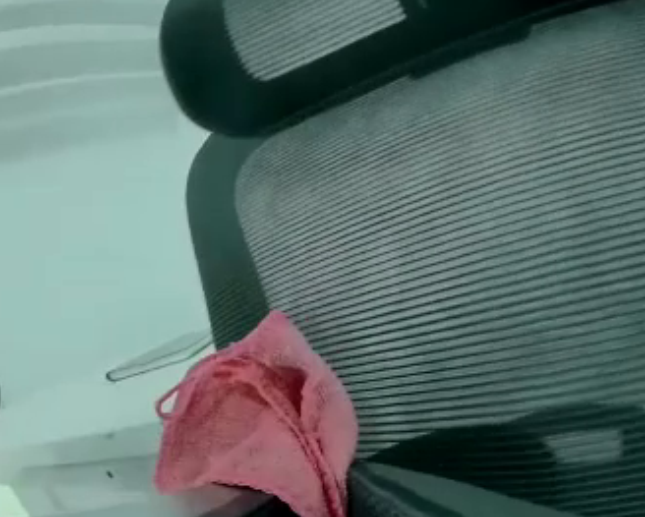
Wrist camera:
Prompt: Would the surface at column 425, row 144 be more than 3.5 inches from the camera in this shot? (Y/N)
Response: Y

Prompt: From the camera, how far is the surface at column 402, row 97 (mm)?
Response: Maybe 168 millimetres.

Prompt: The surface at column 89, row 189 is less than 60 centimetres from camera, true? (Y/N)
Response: N

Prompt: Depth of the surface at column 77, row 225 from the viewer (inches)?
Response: Depth: 36.2 inches.

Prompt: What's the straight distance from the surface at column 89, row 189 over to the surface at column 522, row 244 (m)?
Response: 1.309 metres

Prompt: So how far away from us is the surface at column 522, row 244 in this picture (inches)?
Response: Maybe 5.0 inches.

